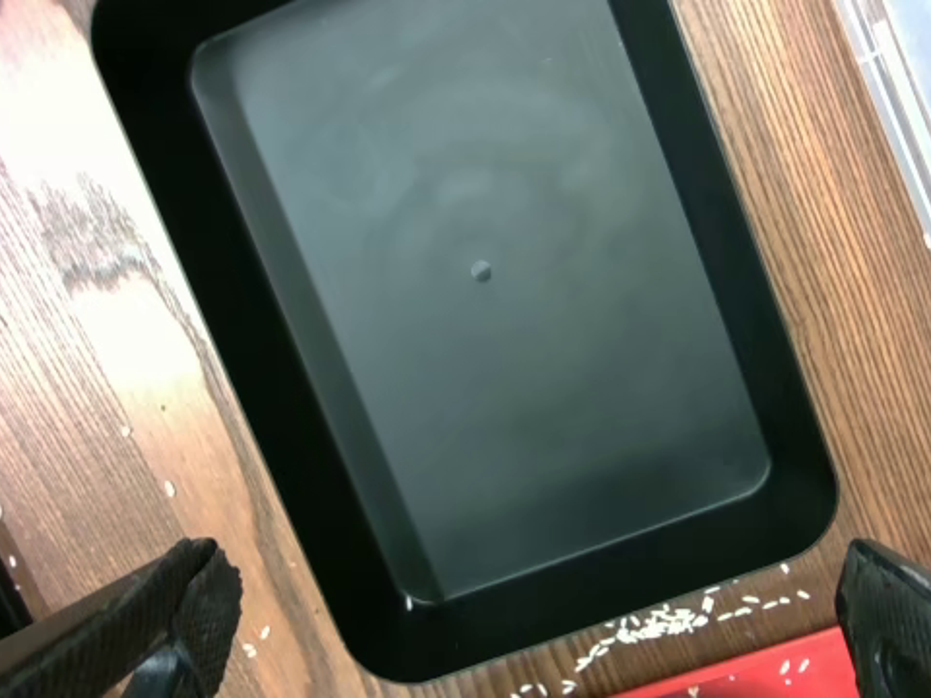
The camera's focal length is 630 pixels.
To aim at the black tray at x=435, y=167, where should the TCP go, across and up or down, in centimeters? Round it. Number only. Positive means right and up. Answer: [-4, +3]
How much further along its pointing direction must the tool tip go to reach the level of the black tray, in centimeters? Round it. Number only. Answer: 19
